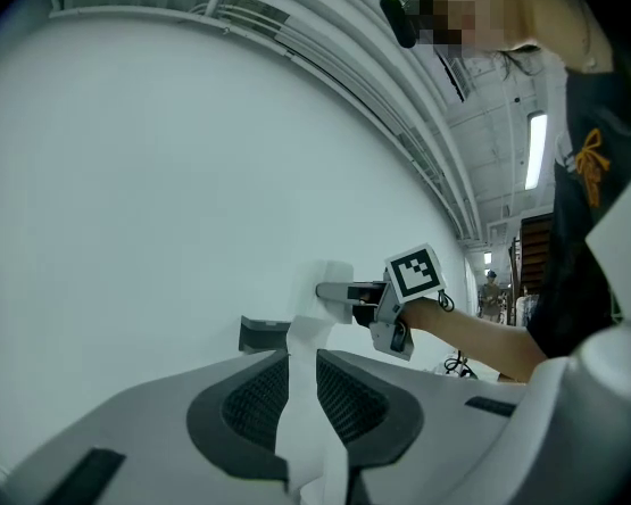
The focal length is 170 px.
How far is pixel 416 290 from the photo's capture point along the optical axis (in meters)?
0.20

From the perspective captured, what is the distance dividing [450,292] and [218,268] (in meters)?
2.52

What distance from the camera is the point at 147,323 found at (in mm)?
269

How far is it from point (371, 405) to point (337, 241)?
654mm

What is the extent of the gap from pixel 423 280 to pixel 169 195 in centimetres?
56.7

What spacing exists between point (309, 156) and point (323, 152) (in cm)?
10.5

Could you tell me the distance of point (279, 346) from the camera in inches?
17.53

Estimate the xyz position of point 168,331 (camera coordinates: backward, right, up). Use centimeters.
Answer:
(-29.8, -34.3, -18.3)

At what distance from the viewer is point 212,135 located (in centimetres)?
44.4

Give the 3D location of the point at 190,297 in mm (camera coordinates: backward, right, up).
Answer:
(-348, -304, -107)

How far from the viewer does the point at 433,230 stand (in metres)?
1.69

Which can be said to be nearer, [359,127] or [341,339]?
[341,339]

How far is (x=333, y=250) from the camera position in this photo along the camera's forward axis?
0.68m

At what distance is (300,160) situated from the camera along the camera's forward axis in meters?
0.66

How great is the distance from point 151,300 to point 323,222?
0.60 m

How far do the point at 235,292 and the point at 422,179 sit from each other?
2.21 meters

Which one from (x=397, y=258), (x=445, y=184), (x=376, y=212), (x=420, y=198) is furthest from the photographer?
(x=445, y=184)

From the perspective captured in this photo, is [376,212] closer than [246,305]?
No

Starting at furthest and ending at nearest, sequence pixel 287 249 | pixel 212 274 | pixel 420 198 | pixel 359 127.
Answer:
pixel 420 198 > pixel 359 127 > pixel 287 249 > pixel 212 274

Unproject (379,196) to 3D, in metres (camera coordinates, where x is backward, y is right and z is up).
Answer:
(-1.012, 0.392, 0.347)

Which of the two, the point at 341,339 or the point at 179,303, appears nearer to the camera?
the point at 179,303

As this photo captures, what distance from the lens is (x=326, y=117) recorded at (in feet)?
2.83

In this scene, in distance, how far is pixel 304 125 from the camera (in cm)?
72.1
